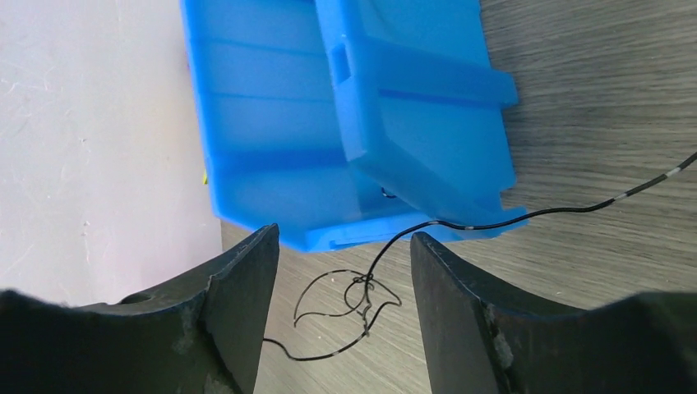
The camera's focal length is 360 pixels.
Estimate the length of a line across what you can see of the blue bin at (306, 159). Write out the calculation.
Physical size ~ 17.1 cm
Opposite edges: (200, 128), (500, 112)
Size in pixels = sqrt((500 - 200)**2 + (128 - 112)**2) = 300 px
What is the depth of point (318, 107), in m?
0.272
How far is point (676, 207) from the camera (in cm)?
13.7
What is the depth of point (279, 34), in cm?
26.1
